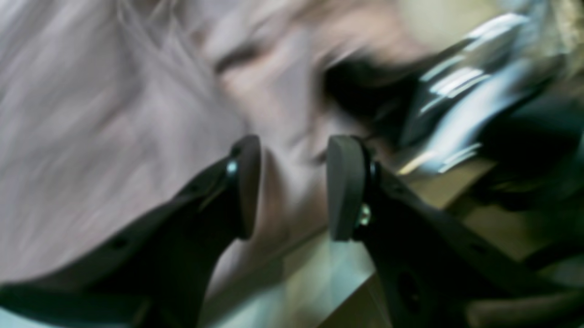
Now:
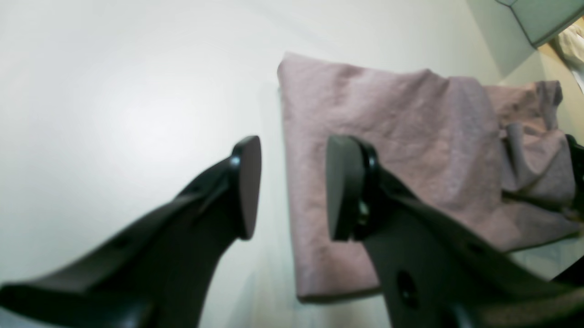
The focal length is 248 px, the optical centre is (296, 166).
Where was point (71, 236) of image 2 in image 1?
out of view
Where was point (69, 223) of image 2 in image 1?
out of view
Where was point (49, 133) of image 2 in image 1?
out of view
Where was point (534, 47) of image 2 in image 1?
out of view
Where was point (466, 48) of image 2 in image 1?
out of view
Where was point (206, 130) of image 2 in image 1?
out of view
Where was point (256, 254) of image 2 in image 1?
out of view
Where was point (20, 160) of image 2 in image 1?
out of view
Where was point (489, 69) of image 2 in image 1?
out of view
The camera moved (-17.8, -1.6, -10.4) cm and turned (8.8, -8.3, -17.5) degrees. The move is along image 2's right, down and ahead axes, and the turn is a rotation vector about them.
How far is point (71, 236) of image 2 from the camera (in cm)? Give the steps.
Match in image 1: out of view, so can't triangulate
Estimated depth ≈ 14.7 cm
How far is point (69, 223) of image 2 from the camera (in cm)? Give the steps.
Match in image 1: out of view, so can't triangulate
Estimated depth ≈ 14.9 cm
